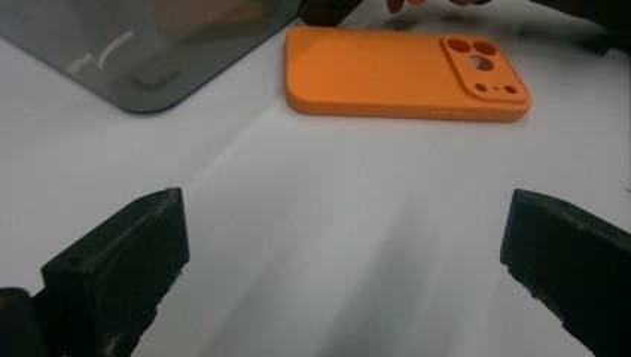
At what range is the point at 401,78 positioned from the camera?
0.198 metres

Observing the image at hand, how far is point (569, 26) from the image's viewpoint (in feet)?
0.936

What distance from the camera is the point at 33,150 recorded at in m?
0.154

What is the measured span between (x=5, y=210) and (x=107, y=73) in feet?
0.299

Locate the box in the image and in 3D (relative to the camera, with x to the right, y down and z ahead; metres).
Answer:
(134, 51), at (-0.114, -0.080, 0.201)

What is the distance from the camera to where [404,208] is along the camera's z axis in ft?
0.524

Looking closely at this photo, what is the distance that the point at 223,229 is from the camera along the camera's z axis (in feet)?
0.469

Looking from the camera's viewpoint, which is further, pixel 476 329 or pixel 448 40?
pixel 448 40

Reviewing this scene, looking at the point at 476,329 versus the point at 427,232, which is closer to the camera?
the point at 476,329

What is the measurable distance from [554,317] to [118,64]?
10.28 inches

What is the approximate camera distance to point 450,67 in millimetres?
207

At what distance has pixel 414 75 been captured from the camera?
20.0cm

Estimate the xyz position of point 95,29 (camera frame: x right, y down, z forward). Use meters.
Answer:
(-0.144, -0.099, 0.211)

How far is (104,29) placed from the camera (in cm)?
21.1

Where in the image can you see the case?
(387, 70)

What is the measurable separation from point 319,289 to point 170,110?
4.94 inches

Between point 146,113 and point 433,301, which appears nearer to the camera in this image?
point 433,301

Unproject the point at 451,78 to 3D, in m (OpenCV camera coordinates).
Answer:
(0.085, -0.063, 0.202)

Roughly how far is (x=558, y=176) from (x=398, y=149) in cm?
9.4
